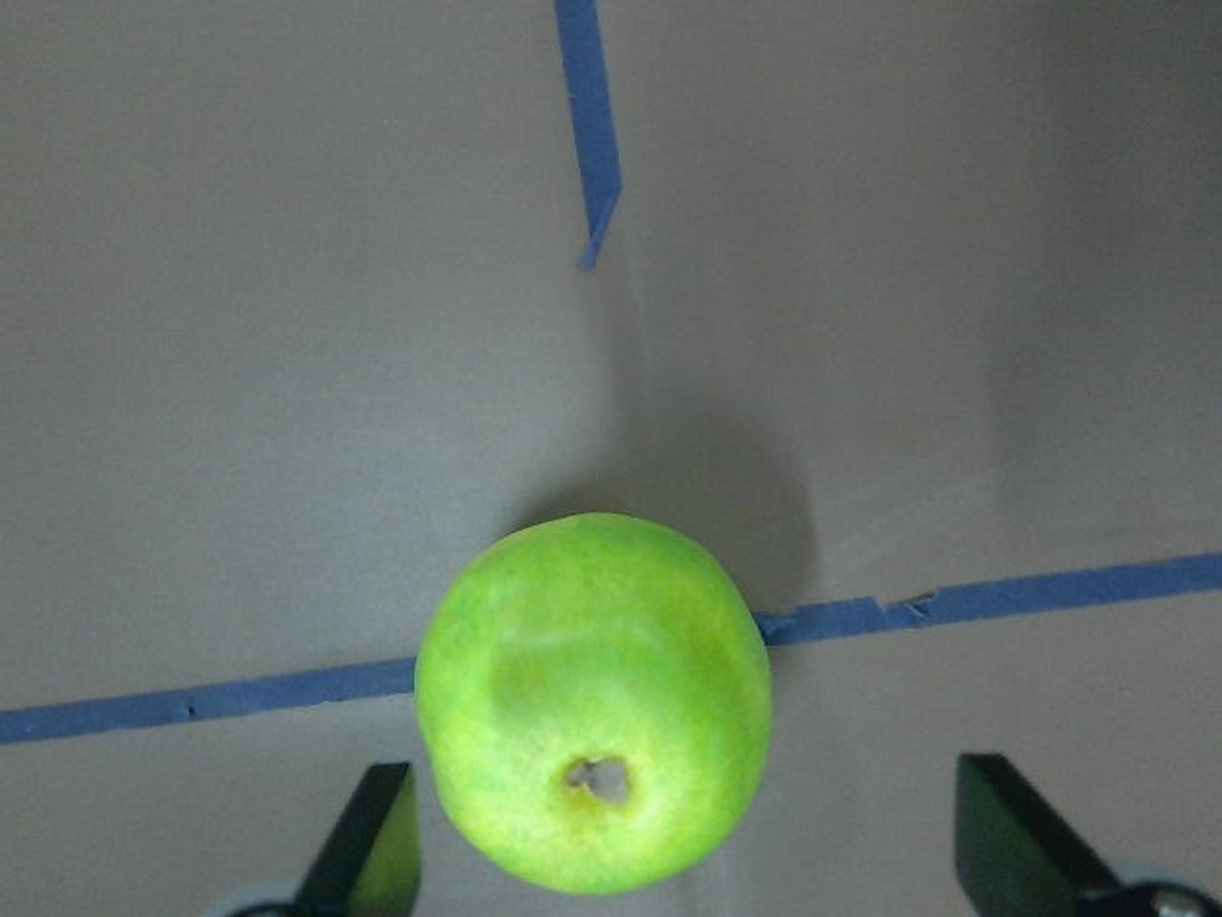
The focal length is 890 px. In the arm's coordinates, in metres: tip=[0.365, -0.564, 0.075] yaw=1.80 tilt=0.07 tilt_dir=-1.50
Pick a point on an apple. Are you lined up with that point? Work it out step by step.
Apple: pixel (594, 702)
Where the gripper would land: (680, 759)
Gap right in the picture ≈ -0.017 m
Gap up in the picture ≈ 0.011 m
Picture right, in the arm's axes = (cos(yaw), sin(yaw)) = (cos(1.80), sin(1.80)) = (-0.227, 0.974)
Picture up, in the arm's axes = (-sin(yaw), cos(yaw)) = (-0.974, -0.227)
Move = gap right * picture right + gap up * picture up = -0.017 * (-0.227, 0.974) + 0.011 * (-0.974, -0.227) = (-0.007, -0.019) m
New position = tip + move = (0.365, -0.564) + (-0.007, -0.019) = (0.358, -0.583) m
Length of the move = sqrt((-0.007)^2 + (-0.019)^2) = 0.02025 m
Lined up (within 0.02 m)? 0.02025 >= 0.02, so no
